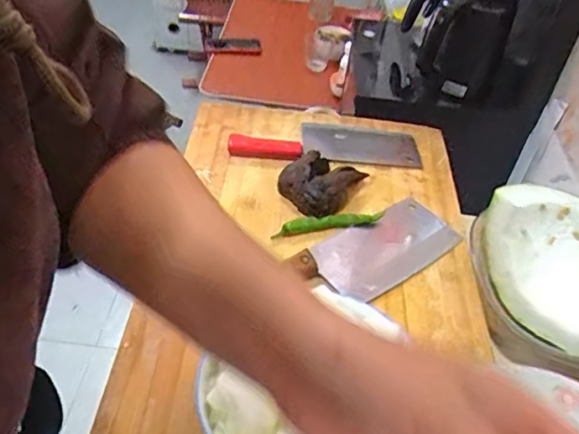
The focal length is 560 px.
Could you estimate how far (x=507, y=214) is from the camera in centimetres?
58.1

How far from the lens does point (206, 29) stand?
2041 millimetres

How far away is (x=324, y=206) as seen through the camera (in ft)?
2.210

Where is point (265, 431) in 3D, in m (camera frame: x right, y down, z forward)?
(-0.017, 0.152, 0.396)

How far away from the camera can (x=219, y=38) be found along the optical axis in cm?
189.4

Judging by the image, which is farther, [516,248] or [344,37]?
[344,37]

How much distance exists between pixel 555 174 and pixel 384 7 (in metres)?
0.983

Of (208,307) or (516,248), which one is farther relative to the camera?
(516,248)

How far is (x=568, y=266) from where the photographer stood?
0.623 metres

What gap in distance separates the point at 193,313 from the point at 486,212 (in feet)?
1.480

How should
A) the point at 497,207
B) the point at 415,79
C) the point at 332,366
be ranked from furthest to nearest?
the point at 415,79
the point at 497,207
the point at 332,366

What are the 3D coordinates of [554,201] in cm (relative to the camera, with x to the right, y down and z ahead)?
(28.2, -1.7, 59.9)

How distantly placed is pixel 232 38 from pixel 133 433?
5.190 ft

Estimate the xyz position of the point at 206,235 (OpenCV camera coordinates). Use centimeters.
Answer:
(-3.8, 0.9, 25.7)

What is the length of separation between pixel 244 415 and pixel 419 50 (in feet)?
2.685

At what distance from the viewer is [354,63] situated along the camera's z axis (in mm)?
1354

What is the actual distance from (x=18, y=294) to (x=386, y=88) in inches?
43.37

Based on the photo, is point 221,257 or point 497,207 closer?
point 221,257

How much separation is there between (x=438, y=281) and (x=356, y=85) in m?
0.805

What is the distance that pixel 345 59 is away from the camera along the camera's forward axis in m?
1.401

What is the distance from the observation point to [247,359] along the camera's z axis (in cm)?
22.6

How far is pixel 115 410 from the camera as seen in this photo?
1.593 feet

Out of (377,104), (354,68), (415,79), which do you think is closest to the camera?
(377,104)
